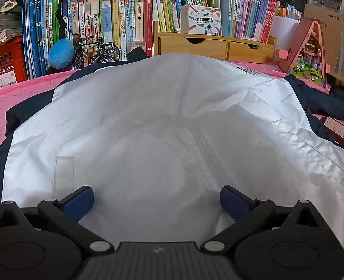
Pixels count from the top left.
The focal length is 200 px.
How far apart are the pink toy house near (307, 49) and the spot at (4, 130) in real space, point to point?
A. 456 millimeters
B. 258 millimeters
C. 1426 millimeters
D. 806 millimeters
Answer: D. 806 millimeters
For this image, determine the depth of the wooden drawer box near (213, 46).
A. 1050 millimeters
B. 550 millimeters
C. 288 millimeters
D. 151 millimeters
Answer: B. 550 millimeters
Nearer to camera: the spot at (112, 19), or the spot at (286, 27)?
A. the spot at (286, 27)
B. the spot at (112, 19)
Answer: B. the spot at (112, 19)
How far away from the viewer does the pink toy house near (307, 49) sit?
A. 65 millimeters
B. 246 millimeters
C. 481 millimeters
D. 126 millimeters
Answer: C. 481 millimeters
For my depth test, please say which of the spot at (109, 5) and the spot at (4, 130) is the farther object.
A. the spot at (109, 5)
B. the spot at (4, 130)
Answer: A. the spot at (109, 5)
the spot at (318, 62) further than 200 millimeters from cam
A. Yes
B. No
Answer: A. Yes
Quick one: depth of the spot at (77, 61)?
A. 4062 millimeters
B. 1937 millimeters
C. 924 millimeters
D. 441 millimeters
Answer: D. 441 millimeters
